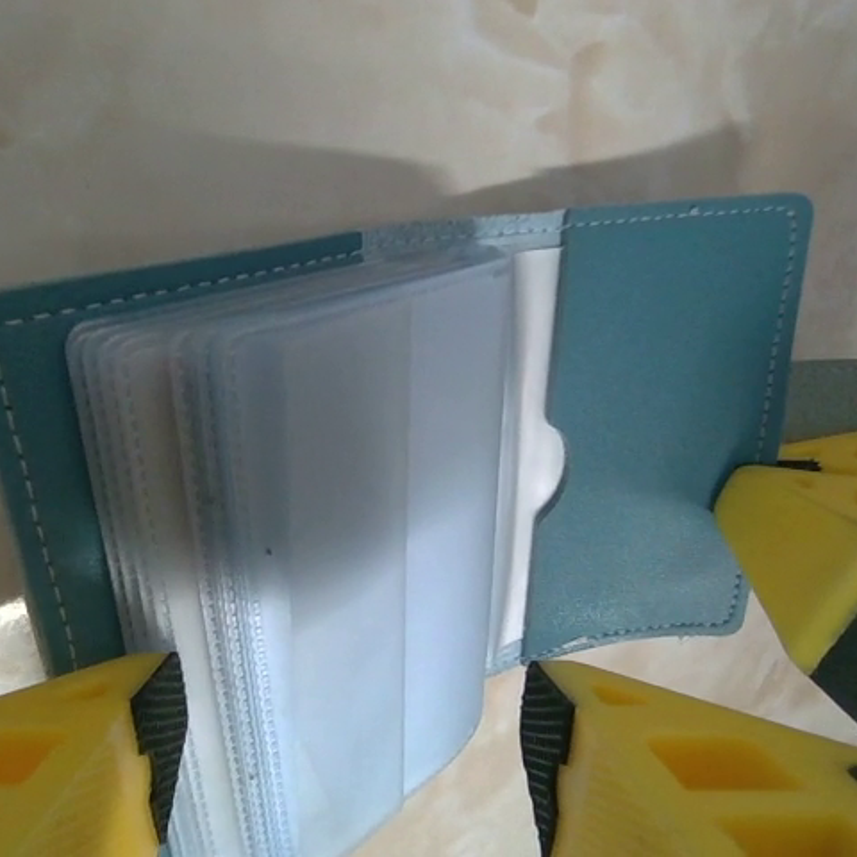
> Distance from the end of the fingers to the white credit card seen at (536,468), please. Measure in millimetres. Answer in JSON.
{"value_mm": 68}
